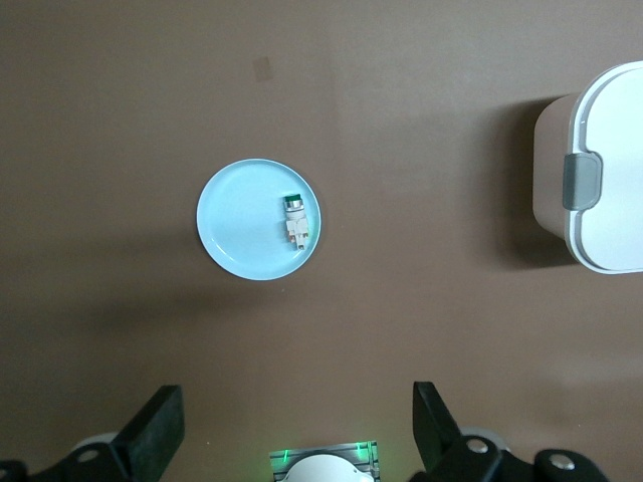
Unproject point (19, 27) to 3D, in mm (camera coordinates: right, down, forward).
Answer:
(-414, -295, 526)

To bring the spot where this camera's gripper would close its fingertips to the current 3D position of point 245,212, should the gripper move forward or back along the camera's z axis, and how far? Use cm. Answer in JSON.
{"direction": "forward", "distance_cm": 42.7}

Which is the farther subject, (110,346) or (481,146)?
(110,346)

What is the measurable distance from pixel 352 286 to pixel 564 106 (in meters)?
0.377

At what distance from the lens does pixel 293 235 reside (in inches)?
22.35

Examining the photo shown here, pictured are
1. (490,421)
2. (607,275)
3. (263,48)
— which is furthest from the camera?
(490,421)

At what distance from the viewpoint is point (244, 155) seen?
0.573 meters

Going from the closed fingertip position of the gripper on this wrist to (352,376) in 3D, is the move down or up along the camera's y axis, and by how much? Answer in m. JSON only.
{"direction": "down", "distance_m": 0.162}

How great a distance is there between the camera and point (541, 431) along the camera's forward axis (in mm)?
700

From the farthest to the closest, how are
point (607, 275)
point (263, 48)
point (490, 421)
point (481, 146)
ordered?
point (490, 421) > point (607, 275) > point (481, 146) > point (263, 48)

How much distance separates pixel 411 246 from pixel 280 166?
9.27 inches

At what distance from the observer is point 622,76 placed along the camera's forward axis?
0.408m

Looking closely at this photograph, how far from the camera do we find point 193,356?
656 millimetres

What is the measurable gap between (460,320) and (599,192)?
0.290 m

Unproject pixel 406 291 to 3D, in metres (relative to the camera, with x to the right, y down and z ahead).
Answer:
(0.132, 0.075, 0.630)

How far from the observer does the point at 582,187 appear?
0.437 meters

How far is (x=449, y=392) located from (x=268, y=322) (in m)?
0.338

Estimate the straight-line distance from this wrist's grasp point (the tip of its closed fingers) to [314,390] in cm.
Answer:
54.5

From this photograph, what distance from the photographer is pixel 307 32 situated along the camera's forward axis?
0.531m

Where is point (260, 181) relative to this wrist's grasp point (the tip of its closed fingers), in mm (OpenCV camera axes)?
(-85, -158, 416)

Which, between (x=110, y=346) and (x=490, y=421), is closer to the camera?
(x=110, y=346)

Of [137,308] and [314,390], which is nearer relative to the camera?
[137,308]

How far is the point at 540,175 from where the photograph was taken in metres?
0.541

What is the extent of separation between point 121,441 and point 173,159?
52.0 cm

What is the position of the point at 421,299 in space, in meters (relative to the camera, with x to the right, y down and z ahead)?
(0.157, 0.088, 0.633)

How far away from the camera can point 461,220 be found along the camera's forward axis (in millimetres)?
601

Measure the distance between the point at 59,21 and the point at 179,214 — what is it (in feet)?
0.981
